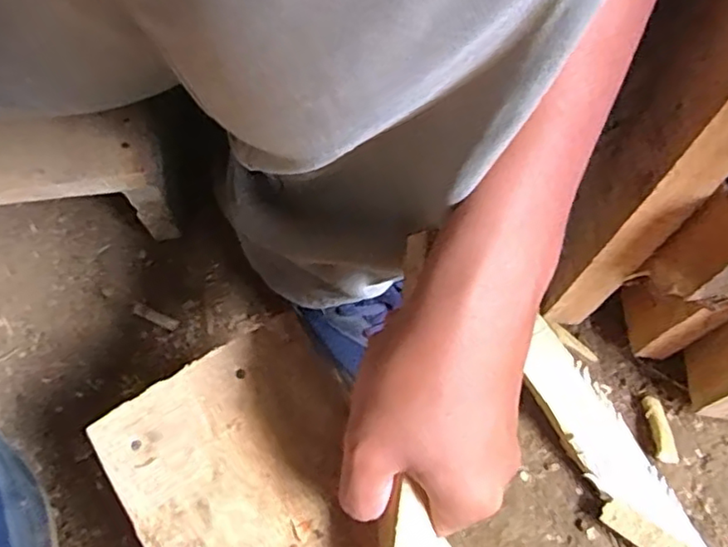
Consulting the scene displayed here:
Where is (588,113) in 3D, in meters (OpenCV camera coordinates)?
(0.082, -0.058, 0.230)

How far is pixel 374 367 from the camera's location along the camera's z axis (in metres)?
0.250

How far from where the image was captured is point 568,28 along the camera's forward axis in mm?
145

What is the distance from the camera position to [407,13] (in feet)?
0.393

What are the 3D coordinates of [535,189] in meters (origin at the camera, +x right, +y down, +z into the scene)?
(0.061, -0.030, 0.224)

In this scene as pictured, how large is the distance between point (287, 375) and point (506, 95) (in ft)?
0.649

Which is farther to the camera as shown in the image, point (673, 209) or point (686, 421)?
point (686, 421)

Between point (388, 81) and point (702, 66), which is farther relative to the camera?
point (702, 66)

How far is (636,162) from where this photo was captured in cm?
34.8

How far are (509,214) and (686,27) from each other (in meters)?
0.178

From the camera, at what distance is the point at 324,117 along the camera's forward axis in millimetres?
165

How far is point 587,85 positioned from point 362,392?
14.1 centimetres

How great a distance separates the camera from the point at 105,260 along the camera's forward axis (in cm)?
50.6

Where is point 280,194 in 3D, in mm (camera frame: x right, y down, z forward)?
(-45, -43, 352)

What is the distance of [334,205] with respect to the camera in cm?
33.6

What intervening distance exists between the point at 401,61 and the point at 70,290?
1.424 feet

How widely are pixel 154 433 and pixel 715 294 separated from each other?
304 mm

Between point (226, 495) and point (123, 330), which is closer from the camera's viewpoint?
point (226, 495)

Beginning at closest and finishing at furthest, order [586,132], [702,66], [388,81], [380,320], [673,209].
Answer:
[388,81] → [586,132] → [702,66] → [673,209] → [380,320]

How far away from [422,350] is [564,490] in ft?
0.845

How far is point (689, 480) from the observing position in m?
0.432

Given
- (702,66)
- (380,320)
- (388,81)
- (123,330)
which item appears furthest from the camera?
(123,330)

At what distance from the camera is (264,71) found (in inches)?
5.52
